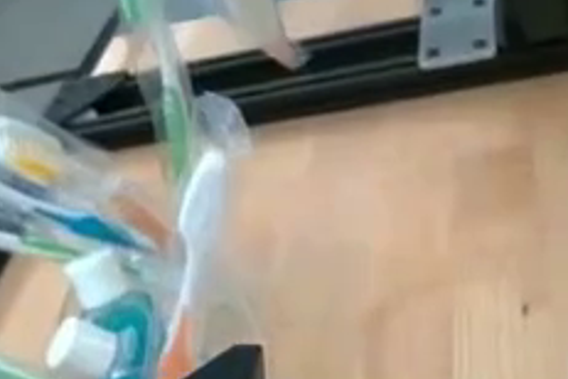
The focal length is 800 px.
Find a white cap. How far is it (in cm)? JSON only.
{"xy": [79, 355], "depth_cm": 31.5}
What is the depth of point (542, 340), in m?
0.360
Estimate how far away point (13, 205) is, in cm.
32.8
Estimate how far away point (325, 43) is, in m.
0.574
